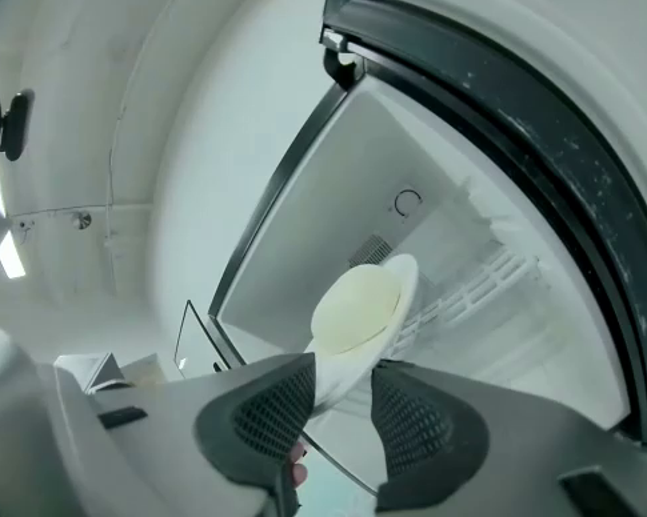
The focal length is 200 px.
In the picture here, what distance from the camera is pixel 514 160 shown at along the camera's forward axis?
6.9 cm

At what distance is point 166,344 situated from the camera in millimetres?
2268

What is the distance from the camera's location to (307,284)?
456 mm

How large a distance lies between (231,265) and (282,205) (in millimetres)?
116

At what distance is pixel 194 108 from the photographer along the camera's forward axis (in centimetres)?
112.2

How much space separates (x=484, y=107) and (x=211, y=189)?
1288 millimetres

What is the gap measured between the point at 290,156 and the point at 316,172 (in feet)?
0.094

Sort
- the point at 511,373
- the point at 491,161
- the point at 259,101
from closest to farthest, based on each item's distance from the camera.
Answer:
the point at 491,161
the point at 511,373
the point at 259,101

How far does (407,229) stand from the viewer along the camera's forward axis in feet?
1.058

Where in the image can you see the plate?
[342, 369]

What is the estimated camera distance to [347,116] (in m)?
0.145

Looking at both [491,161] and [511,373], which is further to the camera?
[511,373]

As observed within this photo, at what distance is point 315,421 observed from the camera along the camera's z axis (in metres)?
0.269

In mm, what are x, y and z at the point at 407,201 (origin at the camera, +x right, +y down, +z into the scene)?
(140, -96, 313)

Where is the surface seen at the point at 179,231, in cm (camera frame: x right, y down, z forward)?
(-112.0, -21.0, 140.1)

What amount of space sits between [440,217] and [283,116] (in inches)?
30.93

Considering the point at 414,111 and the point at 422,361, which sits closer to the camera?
the point at 414,111

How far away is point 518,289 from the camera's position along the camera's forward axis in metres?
0.238
